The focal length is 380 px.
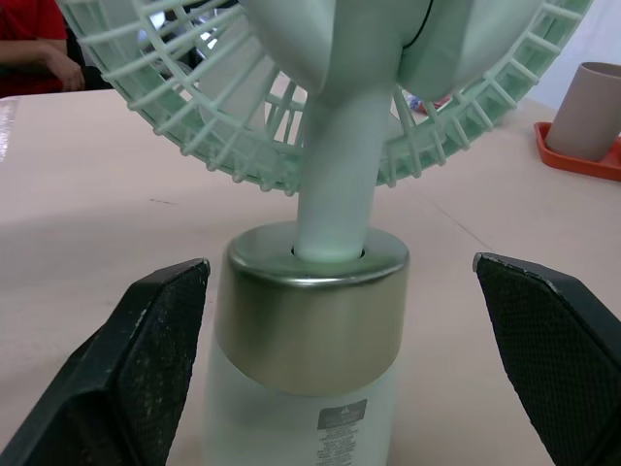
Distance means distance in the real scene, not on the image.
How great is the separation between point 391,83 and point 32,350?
236 mm

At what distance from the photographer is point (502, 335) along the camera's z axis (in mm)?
88

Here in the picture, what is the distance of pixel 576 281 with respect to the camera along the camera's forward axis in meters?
0.072

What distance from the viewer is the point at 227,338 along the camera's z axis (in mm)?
111

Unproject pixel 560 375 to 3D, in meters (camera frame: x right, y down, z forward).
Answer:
(0.045, 0.025, 0.067)

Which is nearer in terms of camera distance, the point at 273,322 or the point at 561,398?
the point at 561,398

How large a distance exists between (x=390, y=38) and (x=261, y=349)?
0.080 m

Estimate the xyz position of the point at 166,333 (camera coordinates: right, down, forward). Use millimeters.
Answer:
(-27, 18, 71)

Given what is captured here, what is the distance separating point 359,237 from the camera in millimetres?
104

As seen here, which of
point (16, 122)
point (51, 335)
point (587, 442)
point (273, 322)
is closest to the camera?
point (587, 442)

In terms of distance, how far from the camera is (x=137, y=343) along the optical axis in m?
0.060

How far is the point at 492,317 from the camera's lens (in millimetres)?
94

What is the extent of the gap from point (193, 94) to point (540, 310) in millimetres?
90

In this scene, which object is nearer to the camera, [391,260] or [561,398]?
[561,398]

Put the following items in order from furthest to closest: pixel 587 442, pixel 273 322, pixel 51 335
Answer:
1. pixel 51 335
2. pixel 273 322
3. pixel 587 442

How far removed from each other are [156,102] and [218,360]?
0.076m

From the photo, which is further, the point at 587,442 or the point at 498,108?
the point at 498,108

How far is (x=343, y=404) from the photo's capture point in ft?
0.355

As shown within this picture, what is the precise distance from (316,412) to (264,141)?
0.254ft

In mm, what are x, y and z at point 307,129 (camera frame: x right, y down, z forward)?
(-1, -25, 88)

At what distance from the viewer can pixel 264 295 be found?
0.098 meters

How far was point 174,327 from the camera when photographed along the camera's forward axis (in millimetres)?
75

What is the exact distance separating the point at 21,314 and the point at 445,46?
0.884ft
